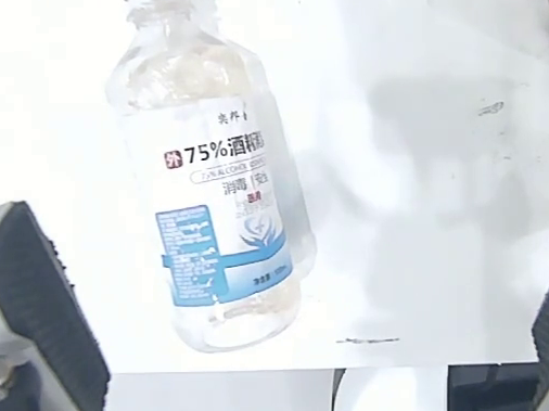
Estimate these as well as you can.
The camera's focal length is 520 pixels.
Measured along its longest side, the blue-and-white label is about 9 centimeters.
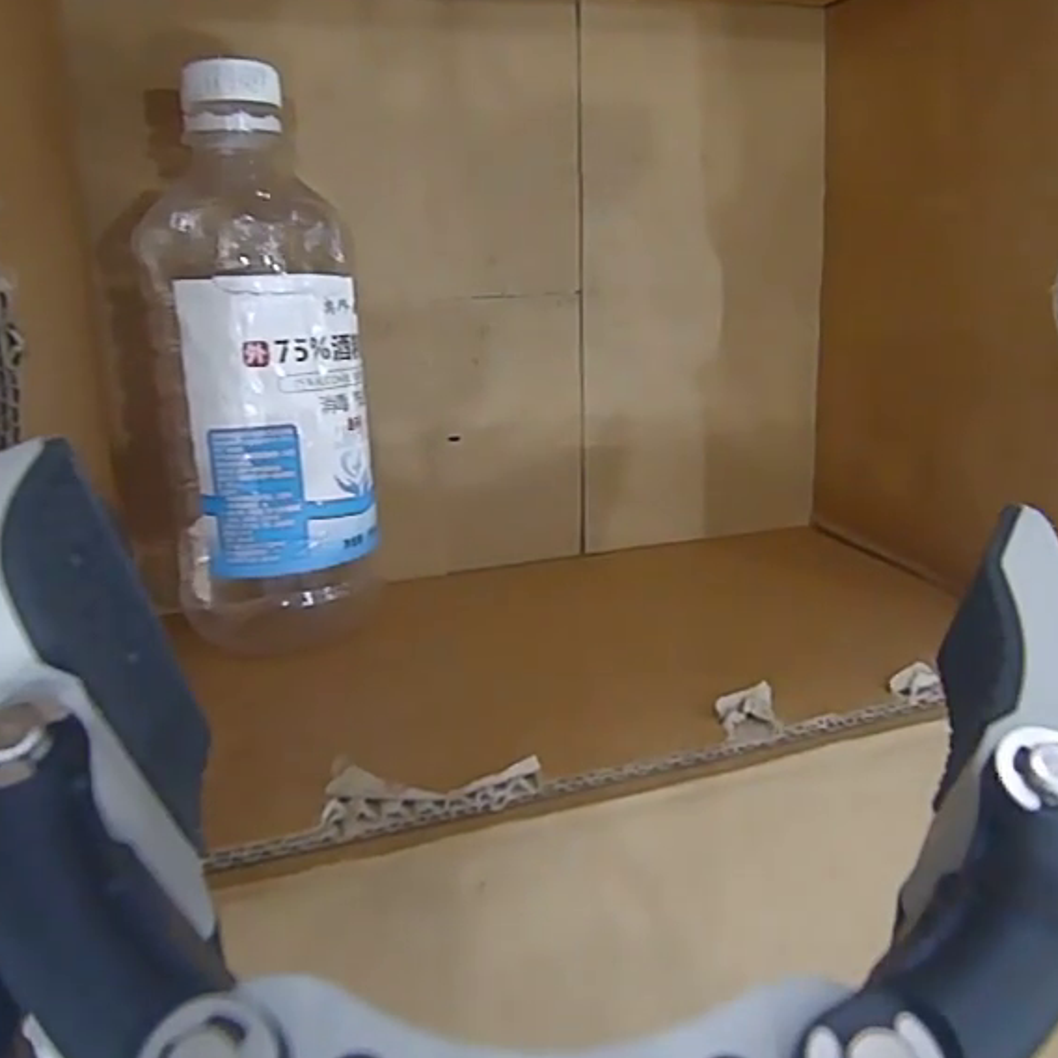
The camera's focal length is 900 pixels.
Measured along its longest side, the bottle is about 18 centimeters.
